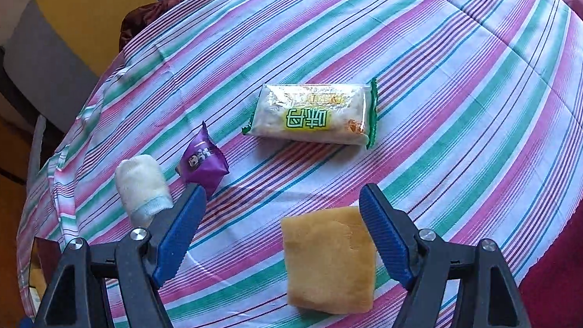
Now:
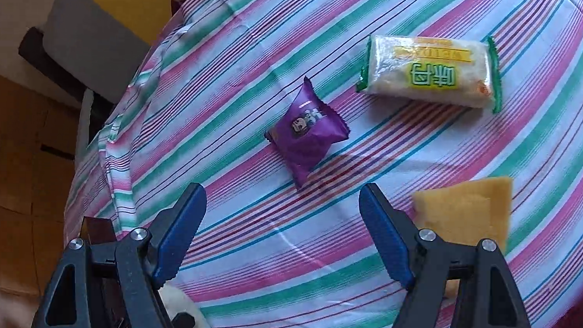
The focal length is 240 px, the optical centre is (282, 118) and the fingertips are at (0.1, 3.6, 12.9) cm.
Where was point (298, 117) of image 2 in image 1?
[193, 155]
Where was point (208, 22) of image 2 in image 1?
[142, 66]
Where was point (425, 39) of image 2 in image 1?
[309, 86]
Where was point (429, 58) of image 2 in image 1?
[306, 103]
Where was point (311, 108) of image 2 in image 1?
[203, 147]
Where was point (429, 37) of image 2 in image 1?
[315, 84]
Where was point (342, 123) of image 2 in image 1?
[224, 160]
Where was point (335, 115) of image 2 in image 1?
[220, 154]
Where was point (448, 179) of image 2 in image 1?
[322, 208]
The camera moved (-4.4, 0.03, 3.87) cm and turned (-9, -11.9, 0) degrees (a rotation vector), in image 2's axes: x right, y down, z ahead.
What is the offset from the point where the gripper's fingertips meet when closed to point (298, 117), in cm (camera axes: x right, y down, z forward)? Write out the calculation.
Match in image 1: (193, 155)
Lens distortion: too large to triangulate
Depth ≈ 16.3 cm
Right of the camera = (x - centre x) · depth / focal length = (298 - 282) · 16.3 / 240 = 1.1 cm
Down from the camera = (y - centre y) · depth / focal length = (117 - 118) · 16.3 / 240 = -0.1 cm
Offset = (right, down, depth) - fingertips = (1.1, -0.1, 16.3) - (0.1, 3.6, 12.9) = (1.0, -3.7, 3.4) cm
If I closed now, would that point be between the fingertips? no
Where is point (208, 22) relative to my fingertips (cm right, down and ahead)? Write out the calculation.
Match in image 1: (142, 66)
Lens distortion: too large to triangulate
Depth ≈ 29.8 cm
Right of the camera ≈ -10.2 cm
Down from the camera ≈ -13.2 cm
Offset = (right, down, depth) - fingertips = (-10.2, -13.2, 29.8) - (0.1, 3.6, 12.9) = (-10.3, -16.8, 16.9) cm
If I closed now, would that point be between the fingertips? no
